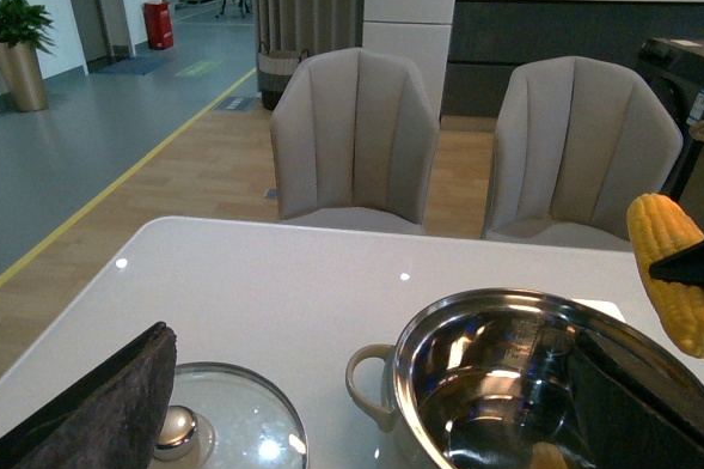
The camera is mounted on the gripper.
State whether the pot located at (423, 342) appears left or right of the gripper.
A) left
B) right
B) right
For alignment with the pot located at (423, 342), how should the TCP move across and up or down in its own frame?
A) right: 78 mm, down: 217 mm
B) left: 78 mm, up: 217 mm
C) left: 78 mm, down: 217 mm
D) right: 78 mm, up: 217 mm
A) right: 78 mm, down: 217 mm
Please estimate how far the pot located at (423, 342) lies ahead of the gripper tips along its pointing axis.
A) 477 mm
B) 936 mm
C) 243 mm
C) 243 mm
